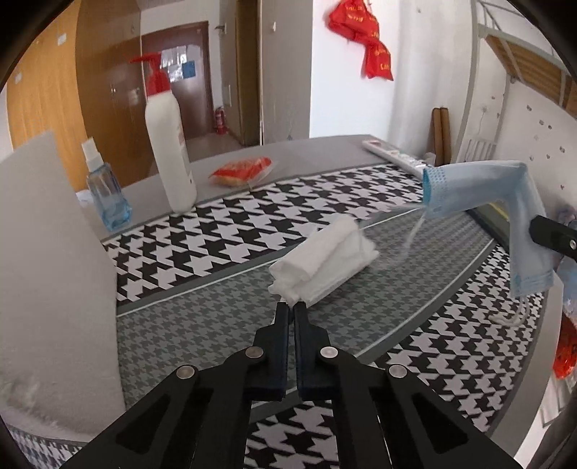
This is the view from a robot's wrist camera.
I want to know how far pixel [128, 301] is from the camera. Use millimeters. 158 mm
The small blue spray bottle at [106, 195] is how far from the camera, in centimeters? 20.5 cm
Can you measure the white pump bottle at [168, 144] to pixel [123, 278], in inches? 5.7 in
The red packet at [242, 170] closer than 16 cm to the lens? No
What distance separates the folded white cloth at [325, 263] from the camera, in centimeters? 13.9 cm
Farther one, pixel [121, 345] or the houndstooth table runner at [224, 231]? The houndstooth table runner at [224, 231]
